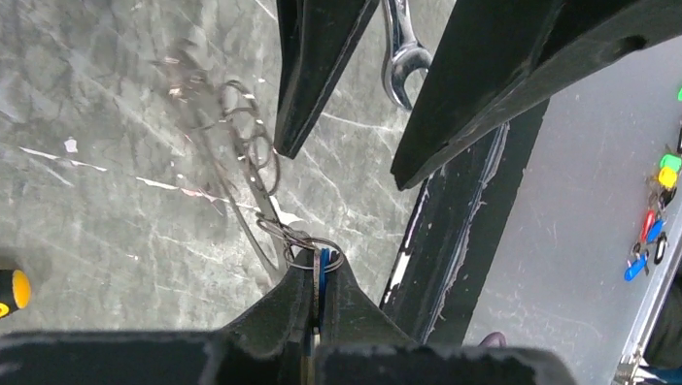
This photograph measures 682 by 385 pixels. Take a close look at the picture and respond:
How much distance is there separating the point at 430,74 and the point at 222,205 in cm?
18.8

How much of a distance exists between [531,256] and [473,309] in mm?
96

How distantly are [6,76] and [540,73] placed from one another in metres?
0.25

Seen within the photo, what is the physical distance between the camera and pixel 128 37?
0.24m

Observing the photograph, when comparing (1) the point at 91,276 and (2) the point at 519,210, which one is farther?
(2) the point at 519,210

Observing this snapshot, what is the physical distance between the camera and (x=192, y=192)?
10.78 inches

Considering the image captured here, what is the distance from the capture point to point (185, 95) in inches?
10.26

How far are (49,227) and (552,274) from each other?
1.622 ft

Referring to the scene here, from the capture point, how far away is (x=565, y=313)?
0.53 metres

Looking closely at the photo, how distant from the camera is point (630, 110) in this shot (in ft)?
1.65

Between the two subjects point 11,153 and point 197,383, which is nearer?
point 197,383

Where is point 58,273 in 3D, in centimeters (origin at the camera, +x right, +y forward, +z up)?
(-16.7, 24.5, -4.8)

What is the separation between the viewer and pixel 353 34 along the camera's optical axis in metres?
0.10

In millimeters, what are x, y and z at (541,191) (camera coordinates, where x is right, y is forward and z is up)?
(215, 447, 1)

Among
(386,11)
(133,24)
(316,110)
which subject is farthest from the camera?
(386,11)

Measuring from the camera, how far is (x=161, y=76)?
252 millimetres

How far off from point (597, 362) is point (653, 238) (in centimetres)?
19.8

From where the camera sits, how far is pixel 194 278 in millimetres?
285

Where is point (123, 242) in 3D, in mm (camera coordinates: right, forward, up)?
(-135, 259, -31)

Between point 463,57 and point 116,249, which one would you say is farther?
point 116,249

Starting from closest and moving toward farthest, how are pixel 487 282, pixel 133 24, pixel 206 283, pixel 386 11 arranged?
pixel 133 24 < pixel 206 283 < pixel 386 11 < pixel 487 282

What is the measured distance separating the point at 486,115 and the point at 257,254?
0.733 ft

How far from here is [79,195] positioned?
0.24 meters
